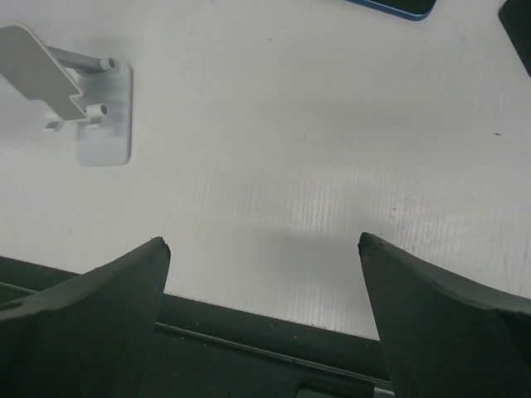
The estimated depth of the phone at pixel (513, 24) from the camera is 25.1 cm.
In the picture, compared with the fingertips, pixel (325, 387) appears lower.
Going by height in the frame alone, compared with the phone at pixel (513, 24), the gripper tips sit lower.
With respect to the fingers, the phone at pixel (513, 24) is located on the right.
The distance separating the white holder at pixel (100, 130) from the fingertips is 28.5 cm.
